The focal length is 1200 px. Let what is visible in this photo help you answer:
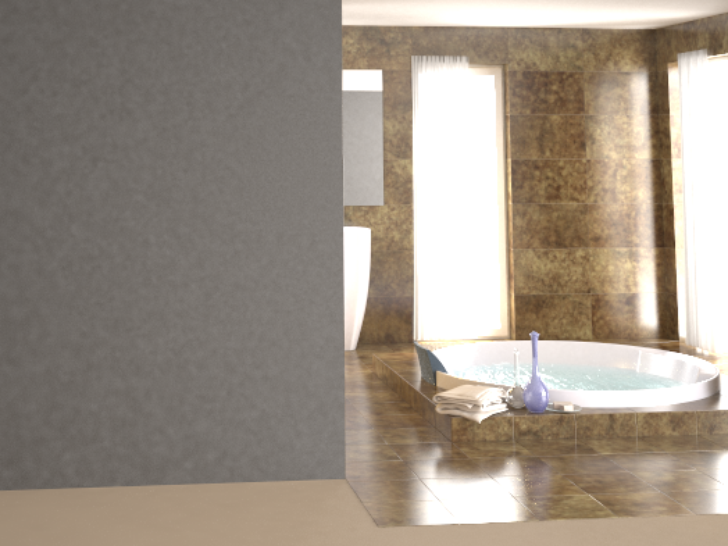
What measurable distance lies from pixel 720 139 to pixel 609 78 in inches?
38.4

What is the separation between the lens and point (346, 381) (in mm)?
8205

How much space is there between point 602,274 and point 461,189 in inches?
52.8

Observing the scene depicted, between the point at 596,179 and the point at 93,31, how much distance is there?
556cm

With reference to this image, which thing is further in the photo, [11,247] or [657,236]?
[657,236]

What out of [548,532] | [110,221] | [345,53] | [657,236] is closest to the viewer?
[548,532]

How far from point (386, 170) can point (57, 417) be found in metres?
4.61

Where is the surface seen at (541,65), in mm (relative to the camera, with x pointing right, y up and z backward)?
(1455, 1679, -9838)

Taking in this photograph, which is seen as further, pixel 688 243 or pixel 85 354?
pixel 688 243

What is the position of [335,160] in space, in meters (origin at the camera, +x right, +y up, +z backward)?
(-0.13, 0.53, -5.71)

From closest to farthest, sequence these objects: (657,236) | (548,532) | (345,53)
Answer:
1. (548,532)
2. (345,53)
3. (657,236)

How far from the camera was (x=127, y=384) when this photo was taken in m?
5.62

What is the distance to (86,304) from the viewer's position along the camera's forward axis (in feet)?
18.2

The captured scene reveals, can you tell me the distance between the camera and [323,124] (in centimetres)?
568

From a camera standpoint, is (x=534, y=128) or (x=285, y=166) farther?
(x=534, y=128)

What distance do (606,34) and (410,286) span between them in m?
2.63

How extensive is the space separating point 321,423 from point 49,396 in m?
1.25

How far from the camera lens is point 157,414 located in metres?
5.67

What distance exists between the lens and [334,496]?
5.58 metres

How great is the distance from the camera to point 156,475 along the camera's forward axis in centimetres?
569

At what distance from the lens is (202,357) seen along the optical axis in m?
5.68

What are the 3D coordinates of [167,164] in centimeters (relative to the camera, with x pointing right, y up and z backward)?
(-91, 49, -556)

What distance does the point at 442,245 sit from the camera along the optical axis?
9.81 m
